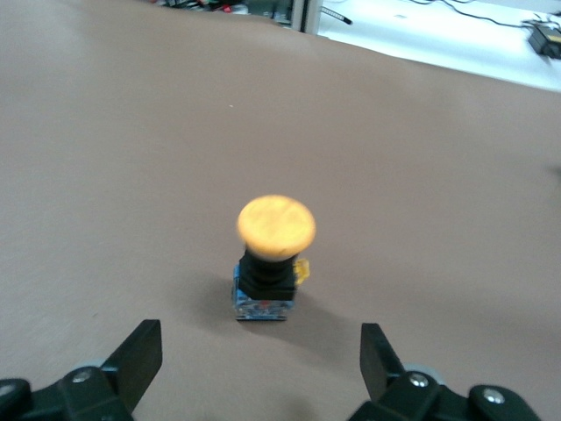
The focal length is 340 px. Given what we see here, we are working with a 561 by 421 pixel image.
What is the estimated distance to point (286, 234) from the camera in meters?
0.160

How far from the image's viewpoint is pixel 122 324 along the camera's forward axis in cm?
19.7

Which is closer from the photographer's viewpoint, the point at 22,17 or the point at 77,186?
the point at 77,186

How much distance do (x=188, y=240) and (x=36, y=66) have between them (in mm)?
342

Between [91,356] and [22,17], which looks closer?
[91,356]

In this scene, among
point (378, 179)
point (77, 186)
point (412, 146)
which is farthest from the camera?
point (412, 146)

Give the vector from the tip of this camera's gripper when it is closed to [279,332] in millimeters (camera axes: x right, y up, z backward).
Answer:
(8, -9, -40)

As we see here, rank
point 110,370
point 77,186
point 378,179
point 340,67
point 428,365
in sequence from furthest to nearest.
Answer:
point 340,67 > point 378,179 > point 77,186 > point 428,365 > point 110,370

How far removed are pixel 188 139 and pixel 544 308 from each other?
323 millimetres

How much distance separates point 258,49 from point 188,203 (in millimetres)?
335

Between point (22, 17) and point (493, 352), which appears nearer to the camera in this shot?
point (493, 352)

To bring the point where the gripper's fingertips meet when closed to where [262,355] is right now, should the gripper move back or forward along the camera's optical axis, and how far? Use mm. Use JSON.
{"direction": "forward", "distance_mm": 29}

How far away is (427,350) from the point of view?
0.673 feet

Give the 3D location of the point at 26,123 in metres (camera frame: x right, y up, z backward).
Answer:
(-0.247, 0.088, -0.325)

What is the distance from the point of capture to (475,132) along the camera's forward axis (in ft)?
1.300

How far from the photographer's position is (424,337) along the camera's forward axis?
0.692ft

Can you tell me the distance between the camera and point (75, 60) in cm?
42.6

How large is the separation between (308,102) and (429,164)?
158 mm

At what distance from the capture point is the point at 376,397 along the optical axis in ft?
0.386

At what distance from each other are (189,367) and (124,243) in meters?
0.103

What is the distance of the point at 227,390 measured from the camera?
0.585 ft

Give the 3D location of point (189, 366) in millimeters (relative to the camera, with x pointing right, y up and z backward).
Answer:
(-51, -83, -185)

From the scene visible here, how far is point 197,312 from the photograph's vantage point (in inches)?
8.17

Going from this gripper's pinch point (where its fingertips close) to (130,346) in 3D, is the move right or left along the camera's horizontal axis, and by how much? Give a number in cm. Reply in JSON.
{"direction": "left", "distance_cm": 4.6}

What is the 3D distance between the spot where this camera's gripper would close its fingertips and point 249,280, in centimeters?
3.3

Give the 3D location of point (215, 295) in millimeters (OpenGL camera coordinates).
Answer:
(-43, -52, -217)

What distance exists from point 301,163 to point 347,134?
0.256 feet
